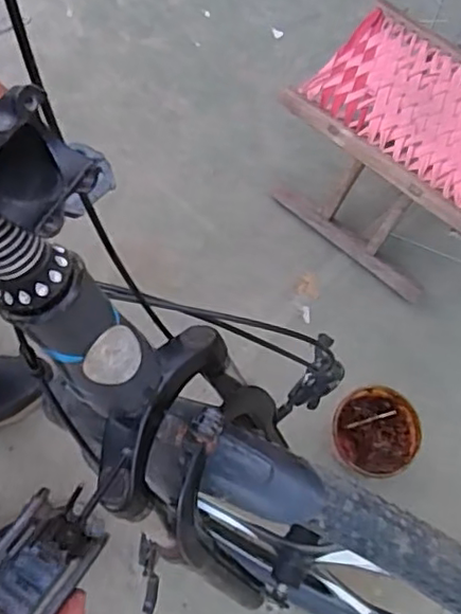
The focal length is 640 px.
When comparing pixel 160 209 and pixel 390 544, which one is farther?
pixel 160 209

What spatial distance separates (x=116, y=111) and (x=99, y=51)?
13.9 cm

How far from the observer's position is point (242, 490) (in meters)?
0.502

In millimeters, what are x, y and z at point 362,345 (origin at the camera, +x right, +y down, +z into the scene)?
(217, 62, 1050)

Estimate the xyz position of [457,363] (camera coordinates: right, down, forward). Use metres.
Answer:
(0.367, 0.091, 1.031)

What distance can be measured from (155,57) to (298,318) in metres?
0.581

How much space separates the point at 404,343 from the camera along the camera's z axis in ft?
3.411

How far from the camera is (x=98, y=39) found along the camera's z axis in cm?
121.1

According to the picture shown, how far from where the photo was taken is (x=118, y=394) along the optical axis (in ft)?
1.381

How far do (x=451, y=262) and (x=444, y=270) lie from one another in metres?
0.020

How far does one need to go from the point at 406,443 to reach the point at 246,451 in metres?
0.466

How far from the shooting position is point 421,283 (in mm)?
1039

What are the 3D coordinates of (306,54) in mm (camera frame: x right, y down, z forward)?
(142, -471, 1147)

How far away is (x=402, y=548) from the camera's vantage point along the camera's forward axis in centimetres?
49.0

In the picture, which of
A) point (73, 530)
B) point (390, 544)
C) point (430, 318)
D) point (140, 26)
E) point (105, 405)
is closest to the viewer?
point (73, 530)

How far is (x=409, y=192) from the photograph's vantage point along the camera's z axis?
798 millimetres

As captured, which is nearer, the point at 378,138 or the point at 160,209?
the point at 378,138

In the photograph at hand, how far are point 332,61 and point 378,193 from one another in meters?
0.314

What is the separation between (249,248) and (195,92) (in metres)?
0.330

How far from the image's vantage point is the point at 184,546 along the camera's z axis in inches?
20.51

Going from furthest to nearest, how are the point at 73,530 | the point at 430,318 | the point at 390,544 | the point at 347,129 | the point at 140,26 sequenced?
the point at 140,26
the point at 430,318
the point at 347,129
the point at 390,544
the point at 73,530

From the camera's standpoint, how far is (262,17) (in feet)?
3.909

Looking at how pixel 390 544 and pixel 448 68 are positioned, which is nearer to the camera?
pixel 390 544
